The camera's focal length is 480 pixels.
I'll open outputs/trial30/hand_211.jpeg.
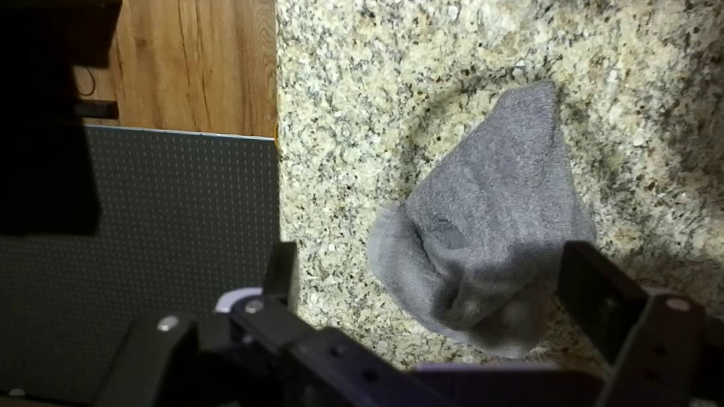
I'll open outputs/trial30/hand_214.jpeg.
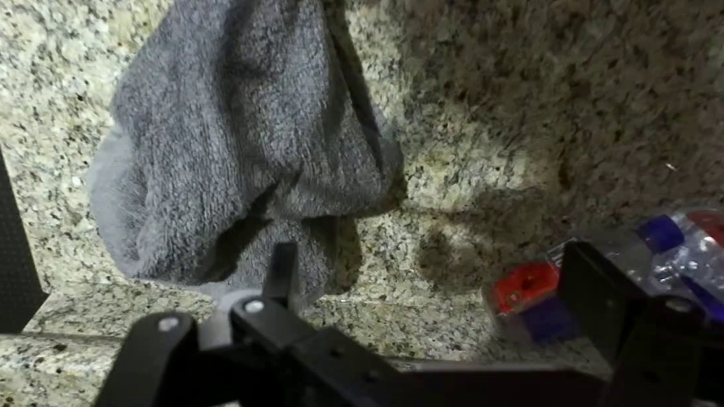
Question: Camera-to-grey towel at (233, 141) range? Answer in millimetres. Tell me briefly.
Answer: 245 millimetres from the camera.

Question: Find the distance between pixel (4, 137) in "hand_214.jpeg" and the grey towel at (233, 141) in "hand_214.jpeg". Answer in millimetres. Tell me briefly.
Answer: It comes to 304 millimetres.

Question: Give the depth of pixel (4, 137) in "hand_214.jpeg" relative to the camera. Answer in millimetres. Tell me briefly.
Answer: The camera is 416 millimetres from pixel (4, 137) in "hand_214.jpeg".

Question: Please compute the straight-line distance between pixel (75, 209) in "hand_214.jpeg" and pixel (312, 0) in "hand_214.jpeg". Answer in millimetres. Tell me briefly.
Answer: The distance is about 317 millimetres.

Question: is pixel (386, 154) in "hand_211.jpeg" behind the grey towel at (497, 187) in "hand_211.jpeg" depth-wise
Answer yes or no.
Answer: yes

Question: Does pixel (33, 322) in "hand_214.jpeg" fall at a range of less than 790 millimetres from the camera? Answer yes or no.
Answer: yes

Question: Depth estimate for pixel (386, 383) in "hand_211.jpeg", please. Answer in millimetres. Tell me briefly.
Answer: About 83 millimetres.

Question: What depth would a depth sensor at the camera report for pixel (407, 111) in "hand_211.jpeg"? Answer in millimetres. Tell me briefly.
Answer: About 521 millimetres from the camera.

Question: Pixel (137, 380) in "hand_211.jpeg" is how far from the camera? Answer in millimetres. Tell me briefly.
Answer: It's 88 millimetres away.

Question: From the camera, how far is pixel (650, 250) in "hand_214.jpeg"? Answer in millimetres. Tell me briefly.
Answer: I'd say 444 millimetres.

